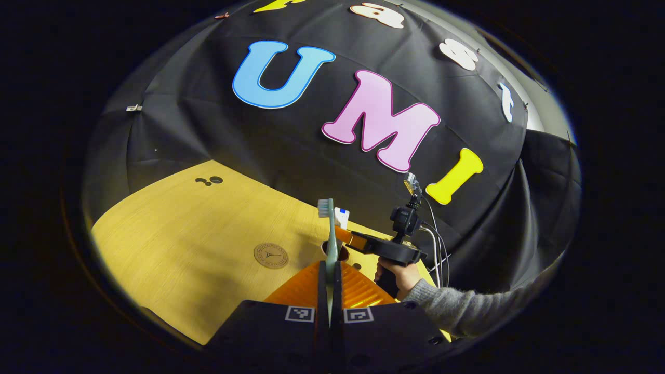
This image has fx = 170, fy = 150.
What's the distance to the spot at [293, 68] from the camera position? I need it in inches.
15.4 in
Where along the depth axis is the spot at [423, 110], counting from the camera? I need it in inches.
18.2 in
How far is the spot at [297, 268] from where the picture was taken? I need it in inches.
14.7 in
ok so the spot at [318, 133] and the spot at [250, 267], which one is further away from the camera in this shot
the spot at [318, 133]
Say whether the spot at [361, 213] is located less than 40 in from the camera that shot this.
yep
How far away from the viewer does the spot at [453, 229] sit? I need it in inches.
27.8 in
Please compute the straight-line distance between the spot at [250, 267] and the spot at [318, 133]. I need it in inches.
19.3 in
